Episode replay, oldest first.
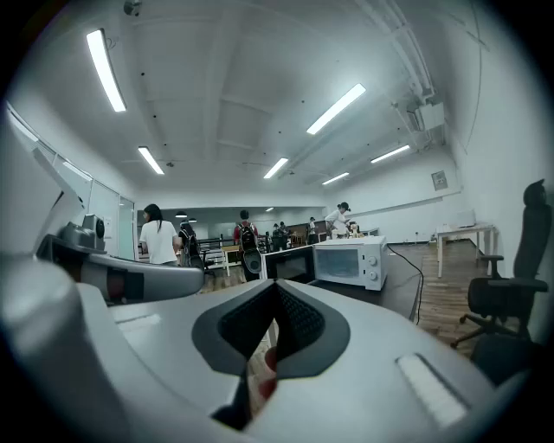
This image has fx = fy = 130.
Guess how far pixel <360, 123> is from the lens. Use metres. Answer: 2.58 meters
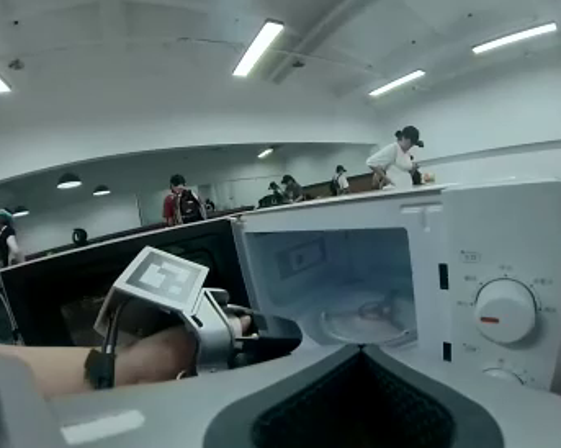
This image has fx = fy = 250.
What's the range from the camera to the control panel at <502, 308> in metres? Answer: 0.10 meters
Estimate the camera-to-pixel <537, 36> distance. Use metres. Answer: 1.89 meters
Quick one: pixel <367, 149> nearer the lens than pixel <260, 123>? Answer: no
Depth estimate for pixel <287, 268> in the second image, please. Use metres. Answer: 0.50 meters
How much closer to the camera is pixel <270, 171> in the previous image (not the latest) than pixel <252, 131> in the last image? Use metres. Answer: 0.93 meters
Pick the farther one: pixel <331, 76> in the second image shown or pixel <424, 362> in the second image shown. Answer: pixel <331, 76> in the second image shown
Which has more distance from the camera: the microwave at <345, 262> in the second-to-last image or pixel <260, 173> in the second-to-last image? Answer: pixel <260, 173> in the second-to-last image
